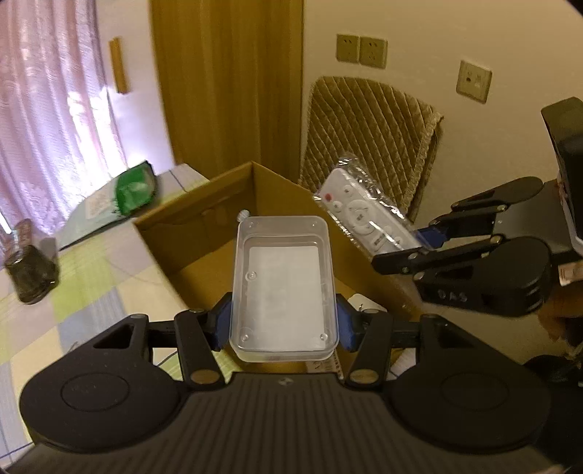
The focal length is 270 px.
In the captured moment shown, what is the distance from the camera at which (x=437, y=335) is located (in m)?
0.082

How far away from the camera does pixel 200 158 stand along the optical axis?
73.0 cm

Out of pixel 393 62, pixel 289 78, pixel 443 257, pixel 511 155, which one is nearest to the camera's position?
pixel 443 257

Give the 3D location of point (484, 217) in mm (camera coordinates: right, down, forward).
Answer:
(143, -11, 157)

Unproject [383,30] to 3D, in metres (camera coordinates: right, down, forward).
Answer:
(0.265, -0.546, 0.549)

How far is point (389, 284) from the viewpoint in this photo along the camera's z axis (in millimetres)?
323

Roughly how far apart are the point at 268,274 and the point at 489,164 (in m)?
0.687

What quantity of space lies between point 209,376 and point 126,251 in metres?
0.484

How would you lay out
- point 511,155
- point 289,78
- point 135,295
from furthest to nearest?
point 289,78 > point 511,155 > point 135,295

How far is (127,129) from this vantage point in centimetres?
101.0

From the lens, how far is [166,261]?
39.1 centimetres

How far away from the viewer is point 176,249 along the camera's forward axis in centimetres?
39.4

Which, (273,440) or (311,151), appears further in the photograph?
(311,151)

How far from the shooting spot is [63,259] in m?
0.430

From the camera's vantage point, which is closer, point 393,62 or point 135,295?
point 135,295

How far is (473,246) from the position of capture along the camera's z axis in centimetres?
13.4

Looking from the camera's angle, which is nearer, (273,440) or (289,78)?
(273,440)

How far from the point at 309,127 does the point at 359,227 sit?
707 millimetres

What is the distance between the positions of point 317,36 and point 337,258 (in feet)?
2.397

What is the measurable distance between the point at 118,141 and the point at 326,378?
4.908 feet

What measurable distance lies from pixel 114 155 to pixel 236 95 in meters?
0.902

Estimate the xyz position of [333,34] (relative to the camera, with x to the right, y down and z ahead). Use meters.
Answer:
(0.146, -0.604, 0.656)

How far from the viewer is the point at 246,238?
0.173 meters
